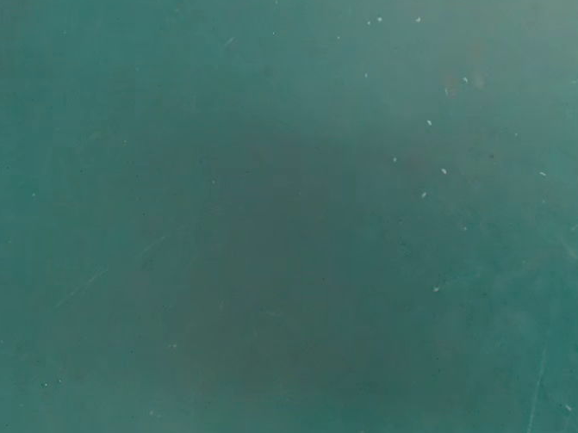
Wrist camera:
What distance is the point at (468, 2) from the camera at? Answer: 22.2 centimetres.
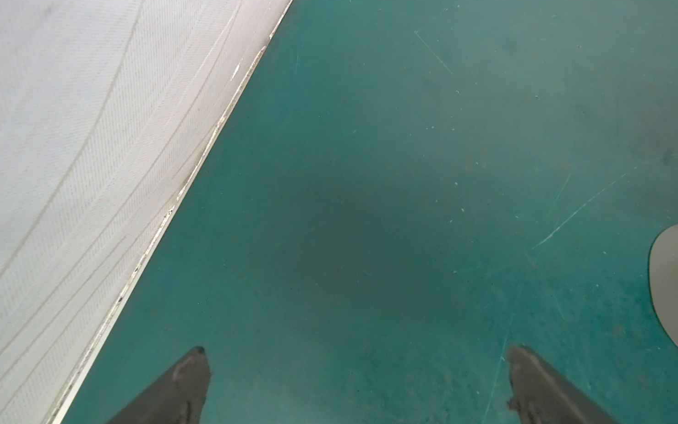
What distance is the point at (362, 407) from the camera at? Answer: 18.0 centimetres.
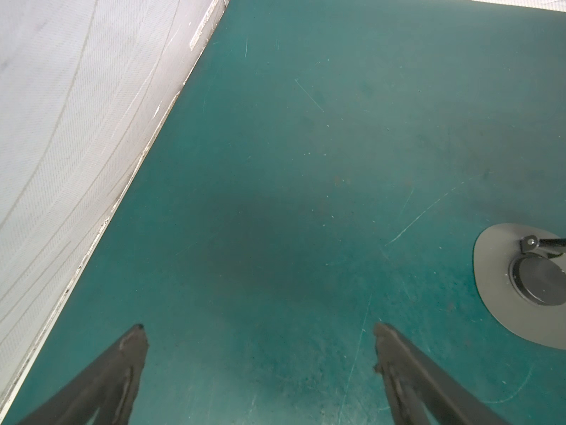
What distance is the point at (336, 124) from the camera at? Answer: 25.2 centimetres.
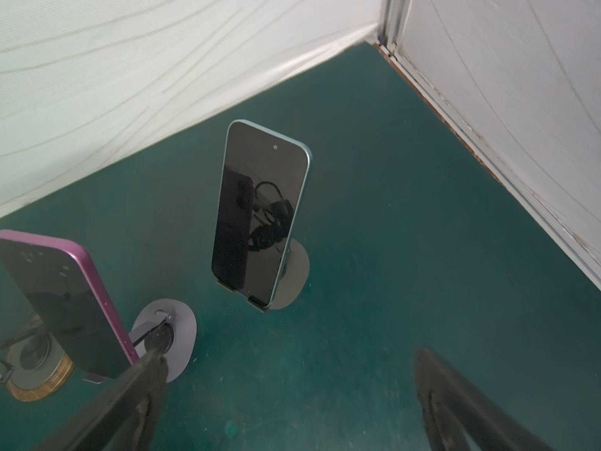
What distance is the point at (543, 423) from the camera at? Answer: 23.4 centimetres.
